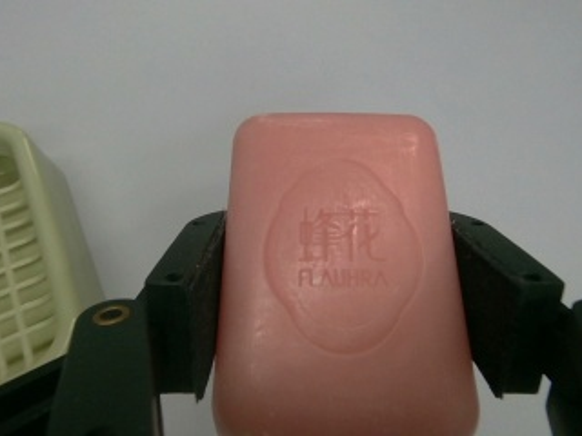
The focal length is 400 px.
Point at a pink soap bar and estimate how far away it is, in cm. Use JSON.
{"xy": [342, 353], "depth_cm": 6.8}
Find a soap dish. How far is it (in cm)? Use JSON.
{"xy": [2, 282], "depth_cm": 15.6}
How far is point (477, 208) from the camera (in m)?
0.202
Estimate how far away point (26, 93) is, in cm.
22.3
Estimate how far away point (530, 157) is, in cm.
22.0
